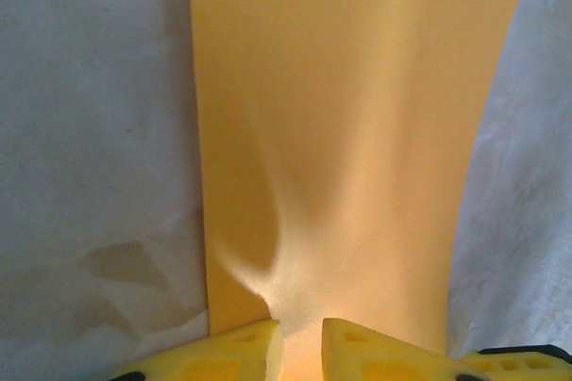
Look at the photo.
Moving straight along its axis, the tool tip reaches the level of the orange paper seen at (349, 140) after 0.7 inches.
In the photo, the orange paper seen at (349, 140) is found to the right of the gripper.
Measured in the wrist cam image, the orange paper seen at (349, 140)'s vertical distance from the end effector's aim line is 1.8 inches up.
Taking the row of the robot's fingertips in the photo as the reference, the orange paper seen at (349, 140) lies above it.
